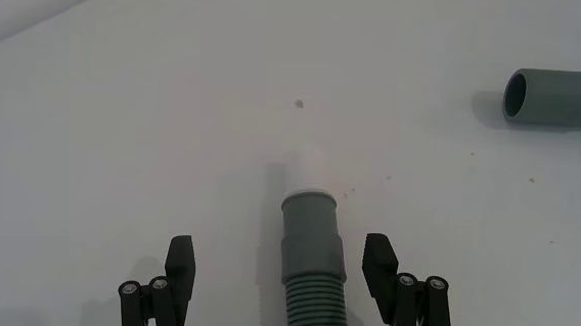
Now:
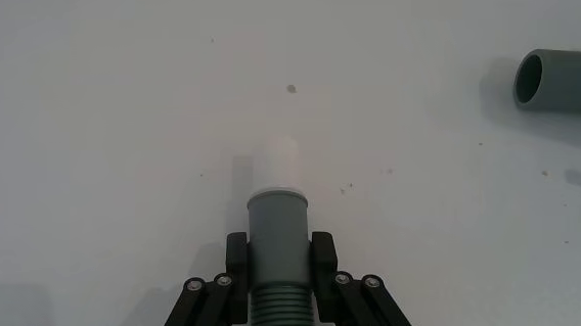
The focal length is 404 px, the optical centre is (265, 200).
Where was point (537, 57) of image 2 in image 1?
[522, 76]
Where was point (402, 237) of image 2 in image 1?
[401, 237]
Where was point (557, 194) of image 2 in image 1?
[545, 200]
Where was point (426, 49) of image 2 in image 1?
[422, 69]
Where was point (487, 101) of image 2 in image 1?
[479, 116]
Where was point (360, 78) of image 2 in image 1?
[362, 94]
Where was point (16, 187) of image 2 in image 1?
[51, 189]
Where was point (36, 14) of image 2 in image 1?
[69, 37]
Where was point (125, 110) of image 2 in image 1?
[149, 122]
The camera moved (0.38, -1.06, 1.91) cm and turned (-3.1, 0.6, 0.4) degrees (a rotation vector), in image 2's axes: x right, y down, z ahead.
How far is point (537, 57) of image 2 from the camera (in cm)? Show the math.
In image 1: (522, 76)
Lens distortion: small
Without the rotation = (522, 76) rotated by (3.1, -0.6, -0.4) degrees = (520, 51)
Disparity in x = 520 - 537 = -17 px
Pixels from centre = 520 - 265 = 255 px
Depth = (focal length * move right - pixels from centre * move ahead) / disparity = (404 * 0.38 - 255 * 1.91) / (-17) = (153.52 - 487.05) / (-17) = -333.53 / (-17) = 19.6 cm
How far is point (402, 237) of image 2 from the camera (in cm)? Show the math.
In image 1: (401, 237)
Lens distortion: small
Without the rotation = (401, 237) rotated by (3.1, -0.6, -0.4) degrees = (396, 214)
Disparity in y = 214 - 237 = -23 px
Pixels from centre = 214 - 200 = 14 px
Depth = (focal length * move down - pixels from centre * move ahead) / disparity = (404 * (-1.06) - 14 * 1.91) / (-23) = (-428.24 - 26.74) / (-23) = -454.98 / (-23) = 19.8 cm
